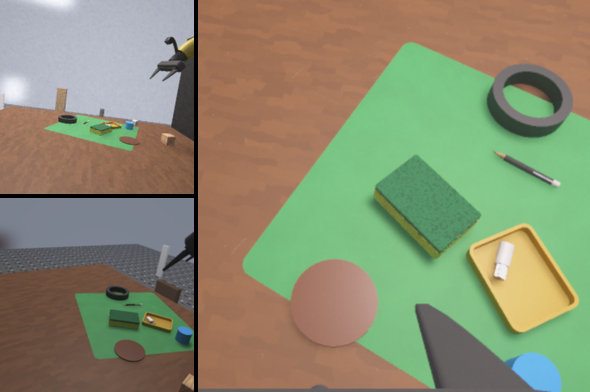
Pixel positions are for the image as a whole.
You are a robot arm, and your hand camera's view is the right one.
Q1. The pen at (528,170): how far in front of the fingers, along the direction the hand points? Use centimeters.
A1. ~36.7 centimeters

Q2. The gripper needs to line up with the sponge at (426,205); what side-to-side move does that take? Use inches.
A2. 3.9 inches right

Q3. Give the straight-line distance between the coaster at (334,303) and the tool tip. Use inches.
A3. ~11.2 inches

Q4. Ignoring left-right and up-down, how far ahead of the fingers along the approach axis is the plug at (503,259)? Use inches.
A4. ~11.2 inches

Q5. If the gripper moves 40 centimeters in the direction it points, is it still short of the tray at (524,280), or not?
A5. no

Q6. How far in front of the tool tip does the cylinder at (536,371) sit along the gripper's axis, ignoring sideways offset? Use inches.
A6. ~7.7 inches

